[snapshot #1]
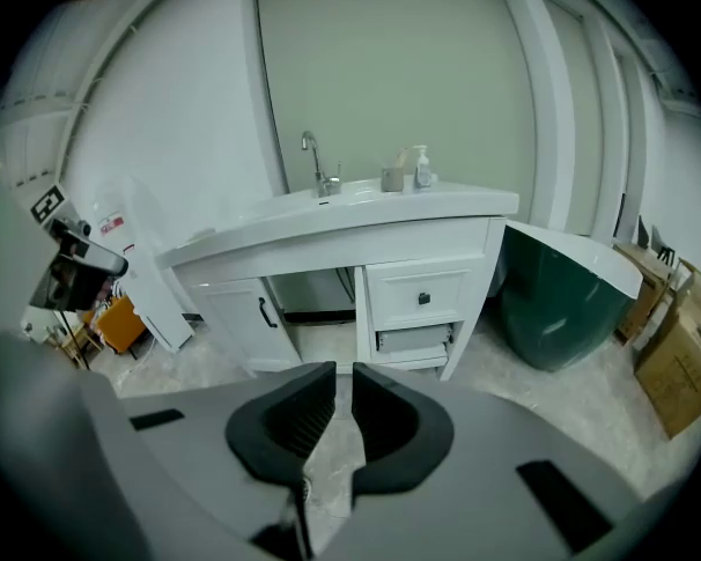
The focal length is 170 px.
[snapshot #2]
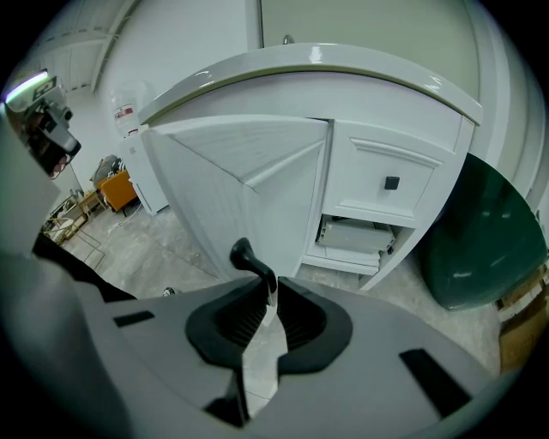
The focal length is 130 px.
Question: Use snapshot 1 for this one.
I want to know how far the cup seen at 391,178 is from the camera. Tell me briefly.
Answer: Depth: 25 inches.

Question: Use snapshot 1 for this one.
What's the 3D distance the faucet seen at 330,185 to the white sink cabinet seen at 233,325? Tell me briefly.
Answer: Roughly 27 inches.

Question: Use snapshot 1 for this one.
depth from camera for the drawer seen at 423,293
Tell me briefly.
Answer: 17 inches or so.

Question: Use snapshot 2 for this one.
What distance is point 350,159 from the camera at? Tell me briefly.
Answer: It's 9 inches away.

